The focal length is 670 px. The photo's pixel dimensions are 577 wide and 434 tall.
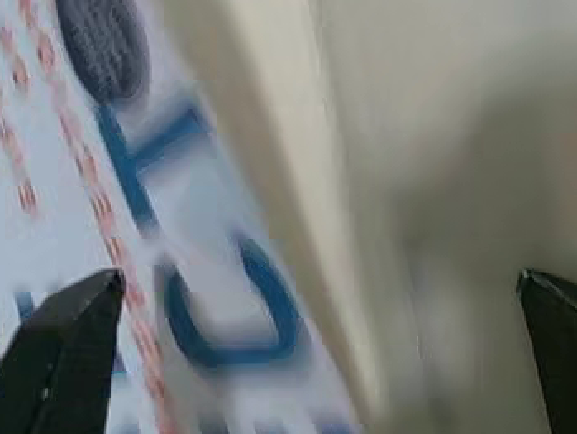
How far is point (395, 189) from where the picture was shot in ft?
0.369

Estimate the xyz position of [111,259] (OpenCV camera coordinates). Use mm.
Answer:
(-34, 8, 129)

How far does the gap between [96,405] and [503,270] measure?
64 mm

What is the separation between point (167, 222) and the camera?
0.392ft

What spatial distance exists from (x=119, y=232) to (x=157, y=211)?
0.011 metres

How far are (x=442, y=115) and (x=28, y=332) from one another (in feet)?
0.226

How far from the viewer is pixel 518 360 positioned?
4.10 inches

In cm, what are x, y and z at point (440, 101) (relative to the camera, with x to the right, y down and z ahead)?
(2.4, -1.8, 10.7)

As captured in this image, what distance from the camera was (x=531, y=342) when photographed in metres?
0.101

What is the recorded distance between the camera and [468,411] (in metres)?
0.107

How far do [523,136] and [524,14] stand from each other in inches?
0.71

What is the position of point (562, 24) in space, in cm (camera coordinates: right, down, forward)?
(3.9, -2.8, 9.6)

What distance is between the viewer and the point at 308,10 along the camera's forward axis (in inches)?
4.61

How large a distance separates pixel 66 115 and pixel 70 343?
63mm

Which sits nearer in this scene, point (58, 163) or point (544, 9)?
point (544, 9)

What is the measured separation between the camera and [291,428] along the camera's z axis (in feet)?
0.366

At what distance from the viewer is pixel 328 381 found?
108 millimetres

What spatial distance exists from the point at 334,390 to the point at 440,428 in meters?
0.019

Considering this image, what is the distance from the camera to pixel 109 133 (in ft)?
0.408
